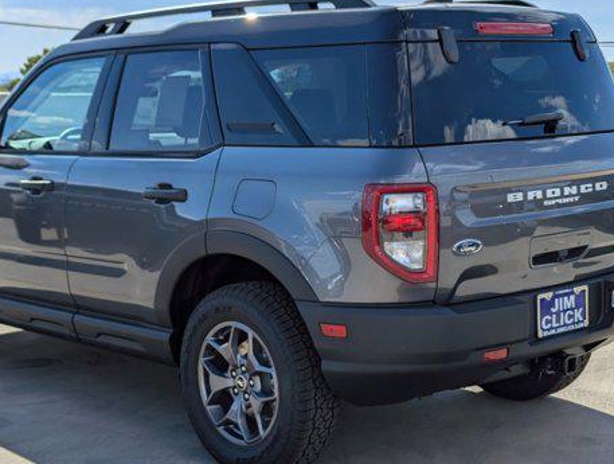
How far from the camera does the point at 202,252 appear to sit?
4.39 meters

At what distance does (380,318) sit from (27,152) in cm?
238

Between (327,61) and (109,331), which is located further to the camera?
(109,331)

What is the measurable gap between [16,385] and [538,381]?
8.87ft

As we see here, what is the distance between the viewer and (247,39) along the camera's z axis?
445 cm

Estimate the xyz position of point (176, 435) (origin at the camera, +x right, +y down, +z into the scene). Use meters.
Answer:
(-0.59, 0.92, 4.91)

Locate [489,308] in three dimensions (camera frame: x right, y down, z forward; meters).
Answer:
(0.66, 0.28, 3.96)

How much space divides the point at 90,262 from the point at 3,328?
242cm

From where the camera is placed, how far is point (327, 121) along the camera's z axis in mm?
4078

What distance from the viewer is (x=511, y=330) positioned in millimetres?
4023

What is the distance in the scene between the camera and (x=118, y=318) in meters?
4.97

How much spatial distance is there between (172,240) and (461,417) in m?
1.67

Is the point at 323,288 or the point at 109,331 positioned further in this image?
the point at 109,331

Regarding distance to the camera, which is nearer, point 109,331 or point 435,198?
point 435,198

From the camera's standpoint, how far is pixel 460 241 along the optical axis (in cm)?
389

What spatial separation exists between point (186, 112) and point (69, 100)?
3.10ft

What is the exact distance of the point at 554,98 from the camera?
4429 mm

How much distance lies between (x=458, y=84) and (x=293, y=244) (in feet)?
2.80

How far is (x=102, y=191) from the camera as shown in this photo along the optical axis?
15.9ft

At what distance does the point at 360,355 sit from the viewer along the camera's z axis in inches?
154

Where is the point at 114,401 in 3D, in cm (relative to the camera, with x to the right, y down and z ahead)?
(-97, 85, 545)
